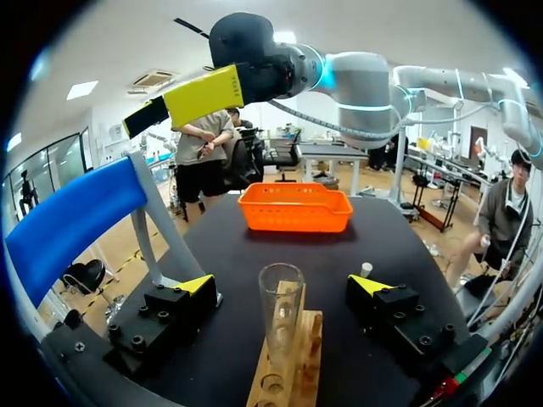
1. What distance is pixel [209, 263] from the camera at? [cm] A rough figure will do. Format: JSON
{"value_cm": 38}
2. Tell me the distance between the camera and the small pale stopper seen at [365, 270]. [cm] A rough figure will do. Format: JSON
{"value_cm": 31}
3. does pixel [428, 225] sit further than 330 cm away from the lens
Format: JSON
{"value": false}
